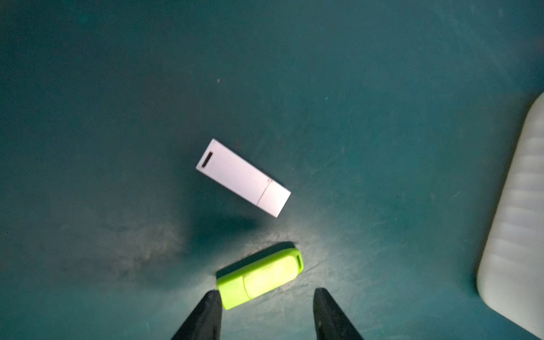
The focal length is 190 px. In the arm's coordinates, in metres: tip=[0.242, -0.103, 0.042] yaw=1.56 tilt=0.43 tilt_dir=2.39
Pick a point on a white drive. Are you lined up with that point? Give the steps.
White drive: at (242, 176)
Going straight down, the gripper lands at: (255, 251)
Gap right in the image ≈ -0.008 m
Gap up in the image ≈ 0.048 m
Image right, in the arm's axes = (cos(yaw), sin(yaw)) = (cos(1.56), sin(1.56)) = (0.011, 1.000)
Image up, in the arm's axes = (-sin(yaw), cos(yaw)) = (-1.000, 0.011)
Move = gap right × image right + gap up × image up = -0.008 × (0.011, 1.000) + 0.048 × (-1.000, 0.011) = (-0.048, -0.007) m
Goal = tip + move = (0.242, -0.103) + (-0.048, -0.007) = (0.194, -0.110) m
Distance to move = √((-0.048)² + (-0.007)²) = 0.049 m
Lined up (within 0.02 m)? 0.049 ≥ 0.02, so no
